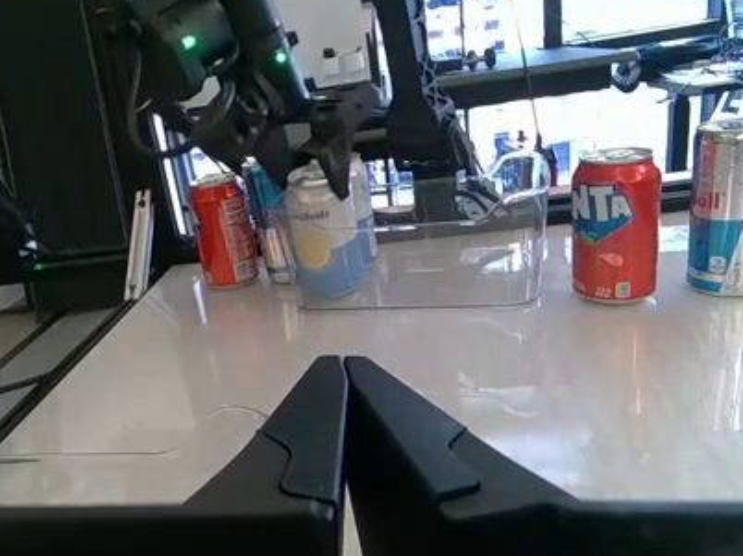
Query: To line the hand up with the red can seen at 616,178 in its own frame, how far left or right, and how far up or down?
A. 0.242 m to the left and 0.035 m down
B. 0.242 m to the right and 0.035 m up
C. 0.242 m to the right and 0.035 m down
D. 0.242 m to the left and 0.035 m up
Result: C. 0.242 m to the right and 0.035 m down
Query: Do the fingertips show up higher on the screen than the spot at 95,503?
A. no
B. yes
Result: B. yes
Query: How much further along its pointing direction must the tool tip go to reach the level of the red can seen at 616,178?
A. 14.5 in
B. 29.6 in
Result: A. 14.5 in
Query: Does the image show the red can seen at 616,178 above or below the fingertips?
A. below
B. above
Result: B. above
